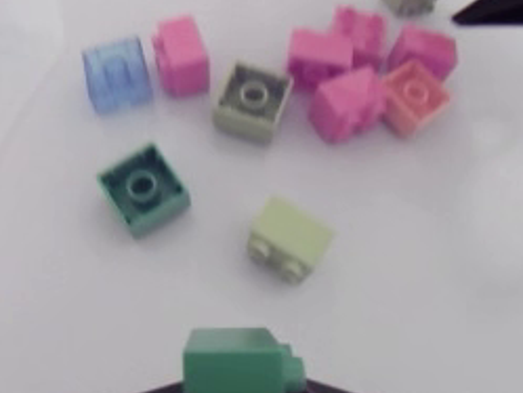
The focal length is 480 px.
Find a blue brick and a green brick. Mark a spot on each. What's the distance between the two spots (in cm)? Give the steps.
Blue brick: at (112, 64), depth ≈ 22.1 cm
Green brick: at (290, 238), depth ≈ 19.5 cm
Offset in the image plane ≈ 12.5 cm
Depth offset = 22.1 - 19.5 = 2.6 cm
Distance = sqrt(offset in the image plane^2 + depth offset^2) = sqrt(12.5^2 + 2.6^2) = 12.8 cm
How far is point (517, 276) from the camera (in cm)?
23.0
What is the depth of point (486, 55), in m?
0.264
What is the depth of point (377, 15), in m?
0.238
